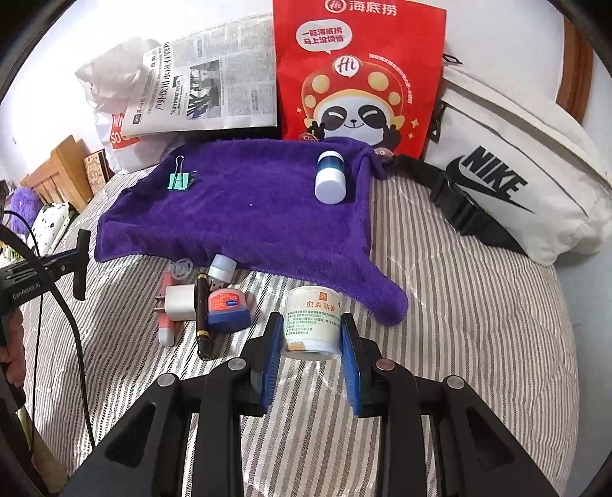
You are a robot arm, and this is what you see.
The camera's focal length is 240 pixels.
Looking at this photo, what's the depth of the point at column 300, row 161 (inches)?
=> 12.8 inches.
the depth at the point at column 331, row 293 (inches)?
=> 4.7 inches.
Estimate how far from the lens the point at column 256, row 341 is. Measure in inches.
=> 3.6 inches.
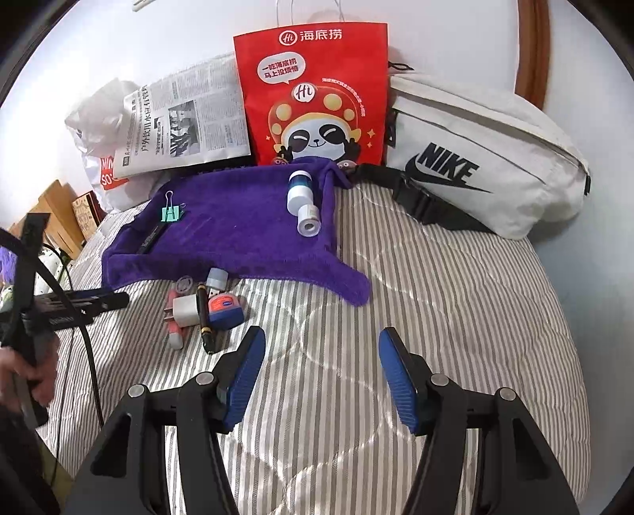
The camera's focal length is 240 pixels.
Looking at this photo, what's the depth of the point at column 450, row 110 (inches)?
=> 9.7 inches.
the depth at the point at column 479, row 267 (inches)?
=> 10.4 inches.
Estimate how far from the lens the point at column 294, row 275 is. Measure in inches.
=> 10.1 inches.
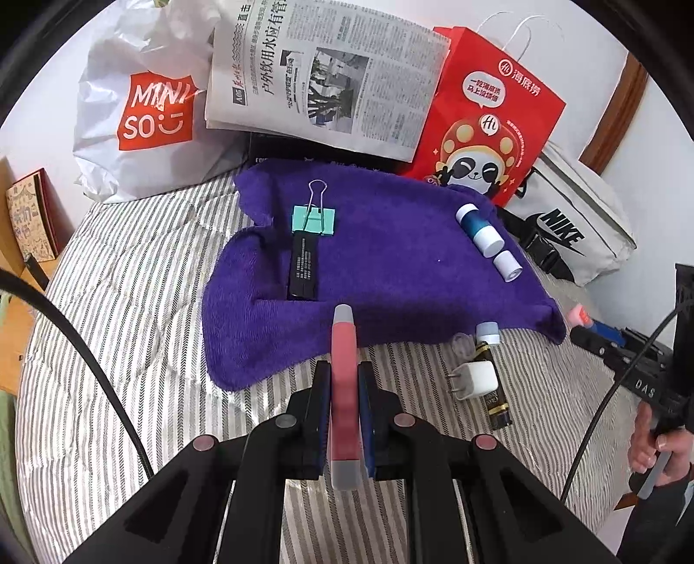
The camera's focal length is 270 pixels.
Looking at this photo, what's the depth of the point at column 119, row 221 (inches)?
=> 8.5 inches.
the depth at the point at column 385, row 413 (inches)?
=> 3.3 inches.
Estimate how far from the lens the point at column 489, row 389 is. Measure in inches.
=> 7.1 inches.
